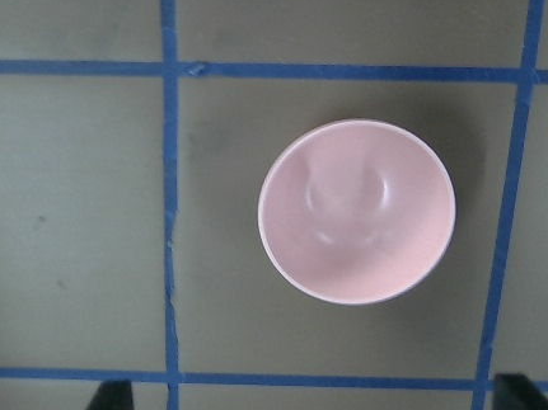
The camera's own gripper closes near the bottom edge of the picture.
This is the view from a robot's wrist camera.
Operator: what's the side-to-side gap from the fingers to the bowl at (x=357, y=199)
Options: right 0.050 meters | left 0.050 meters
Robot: right 0.050 meters
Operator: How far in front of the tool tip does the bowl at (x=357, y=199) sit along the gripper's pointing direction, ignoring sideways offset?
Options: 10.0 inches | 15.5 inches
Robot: 10.0 inches
